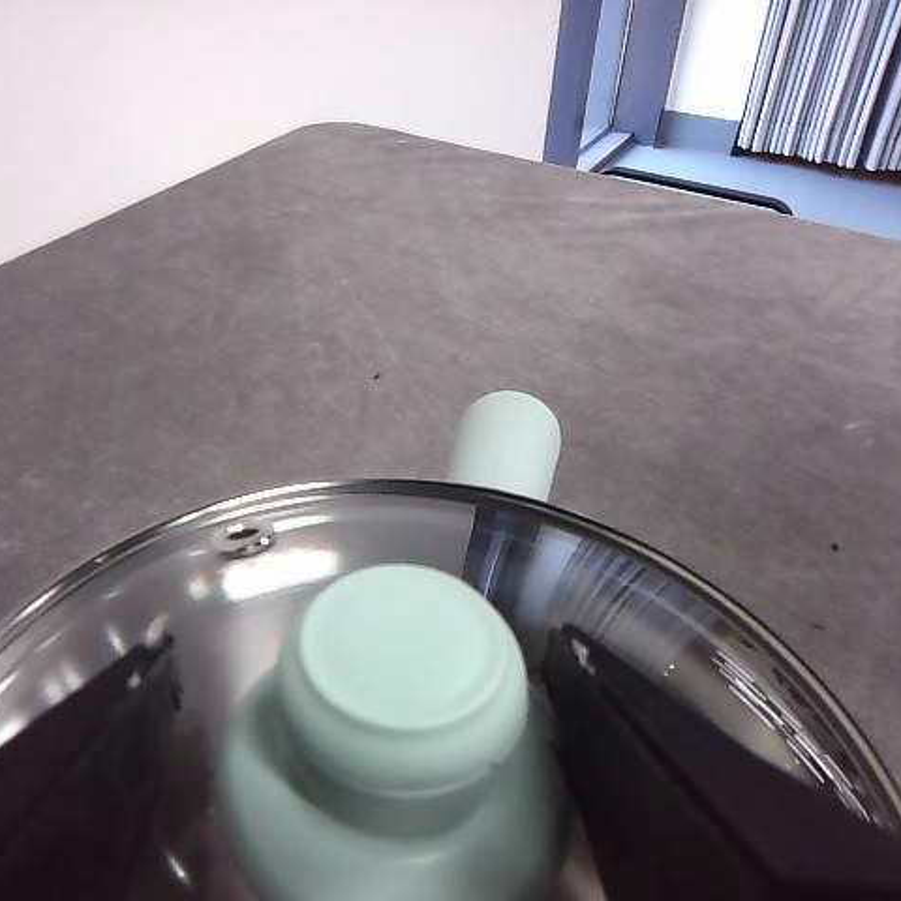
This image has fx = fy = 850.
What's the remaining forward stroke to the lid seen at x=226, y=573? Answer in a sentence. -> The lid seen at x=226, y=573 is 2.9 cm ahead.
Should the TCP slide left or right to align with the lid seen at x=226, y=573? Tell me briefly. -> Easy: left.
